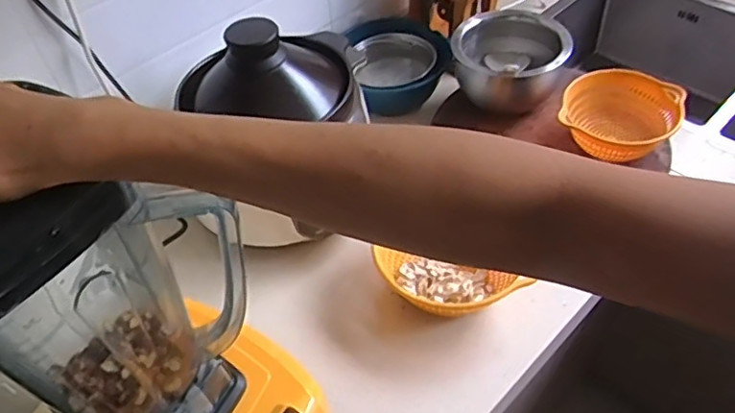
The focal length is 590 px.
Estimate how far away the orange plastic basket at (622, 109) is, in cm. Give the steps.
Edge pixels: (557, 115), (685, 115)
Real size: about 18.8 cm
Size in the image = 685 - 557 = 128 px
Distance from the camera = focal length * real size / size in the image = 590 * 18.8 / 128 = 86.7 cm
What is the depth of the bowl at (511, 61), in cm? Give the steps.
Edge pixels: (451, 50), (573, 50)
Real size: about 19.5 cm
Size in the image = 573 - 451 = 122 px
Distance from the camera = focal length * real size / size in the image = 590 * 19.5 / 122 = 94.3 cm
